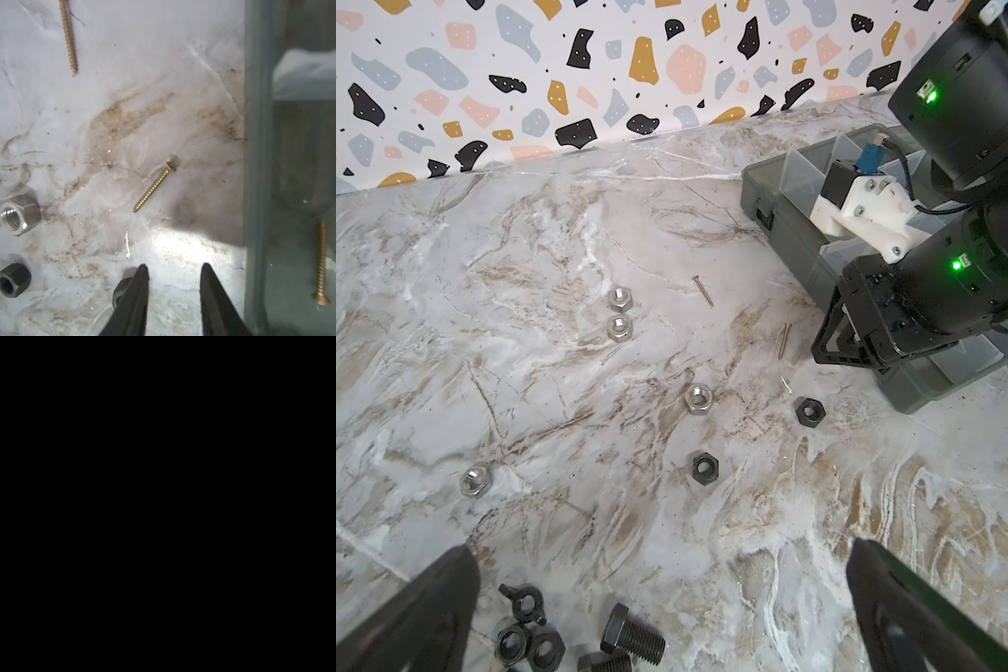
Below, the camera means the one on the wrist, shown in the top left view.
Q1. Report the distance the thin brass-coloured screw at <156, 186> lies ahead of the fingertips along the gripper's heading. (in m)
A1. For the fingertips to be even with the thin brass-coloured screw at <156, 186>, the arm must advance 0.034 m.

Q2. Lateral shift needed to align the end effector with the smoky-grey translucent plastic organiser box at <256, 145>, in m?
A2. The lateral move that lines the hand up with the smoky-grey translucent plastic organiser box at <256, 145> is 0.042 m right.

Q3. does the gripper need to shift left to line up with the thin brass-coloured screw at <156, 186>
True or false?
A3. True.

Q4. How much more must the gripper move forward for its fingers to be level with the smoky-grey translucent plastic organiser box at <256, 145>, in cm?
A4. Moving straight along its axis, the tool tip reaches the level of the smoky-grey translucent plastic organiser box at <256, 145> after 2.8 cm.

